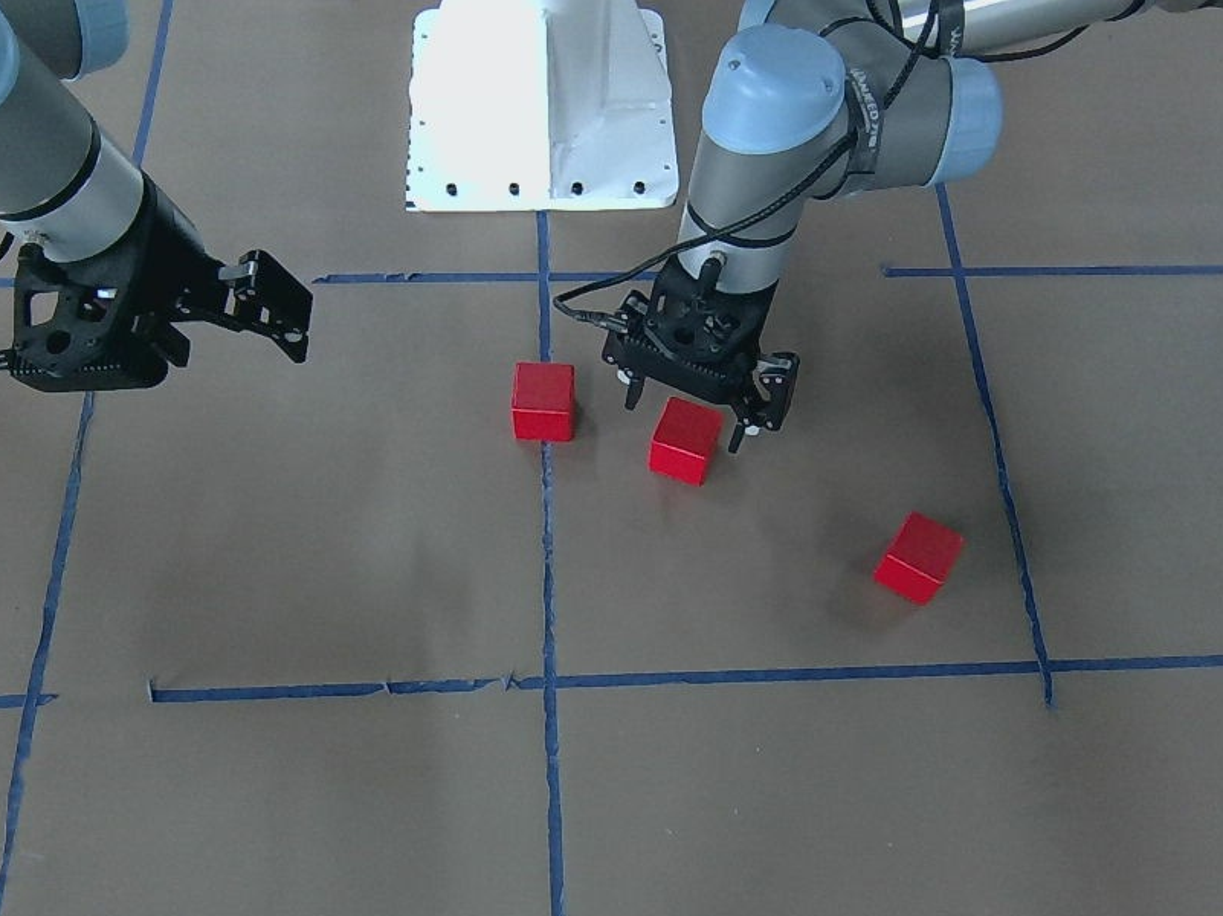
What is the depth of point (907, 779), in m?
0.814
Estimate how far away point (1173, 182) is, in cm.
107.2
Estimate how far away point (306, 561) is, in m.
0.871
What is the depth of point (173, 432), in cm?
91.1
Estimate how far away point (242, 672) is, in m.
0.825
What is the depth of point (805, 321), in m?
0.990
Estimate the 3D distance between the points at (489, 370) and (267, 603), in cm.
28.5
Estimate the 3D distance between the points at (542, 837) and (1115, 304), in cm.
73.4
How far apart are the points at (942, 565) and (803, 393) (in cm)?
21.9
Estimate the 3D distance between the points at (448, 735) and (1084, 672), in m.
0.514
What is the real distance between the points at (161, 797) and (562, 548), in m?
0.361
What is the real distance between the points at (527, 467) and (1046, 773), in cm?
49.0
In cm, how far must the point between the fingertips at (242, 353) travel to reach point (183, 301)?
9.5
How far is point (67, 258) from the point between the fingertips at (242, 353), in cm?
18.4
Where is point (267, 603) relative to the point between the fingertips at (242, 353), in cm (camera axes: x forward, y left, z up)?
9.5, 1.3, -18.3
